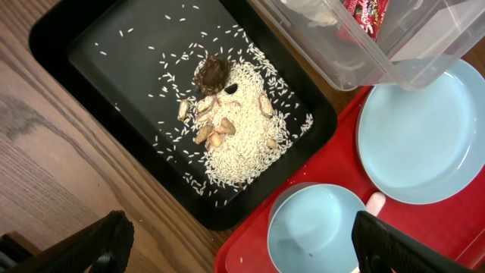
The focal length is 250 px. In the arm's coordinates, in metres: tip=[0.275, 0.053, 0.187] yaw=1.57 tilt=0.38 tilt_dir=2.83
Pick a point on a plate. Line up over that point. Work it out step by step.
Plate: at (421, 128)
Going straight down, the gripper lands at: (221, 150)
Offset right in the picture ≈ 0.258 m
Offset up in the picture ≈ 0.026 m
Picture right, in the arm's axes = (cos(yaw), sin(yaw)) = (cos(1.57), sin(1.57)) = (0.001, 1.000)
Picture up, in the arm's axes = (-sin(yaw), cos(yaw)) = (-1.000, 0.001)
Move = offset right * picture right + offset up * picture up = 0.258 * (0.001, 1.000) + 0.026 * (-1.000, 0.001) = (-0.026, 0.258) m
Target = tip + move = (0.275, 0.053) + (-0.026, 0.258) = (0.249, 0.311) m
Distance to move = sqrt((-0.026)^2 + 0.258^2) = 0.259 m
Lined up to begin with (within 0.02 m)? 0.259 >= 0.02, so no
